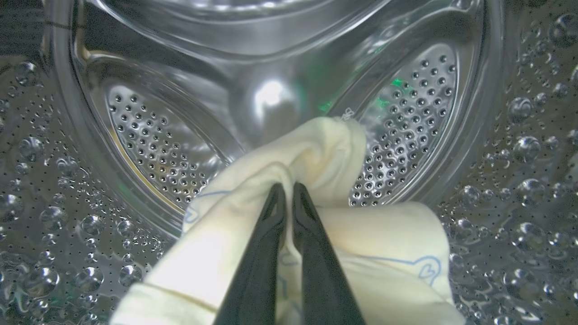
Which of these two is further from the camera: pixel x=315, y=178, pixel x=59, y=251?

pixel x=59, y=251

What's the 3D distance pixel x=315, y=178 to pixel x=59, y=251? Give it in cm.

26 centimeters

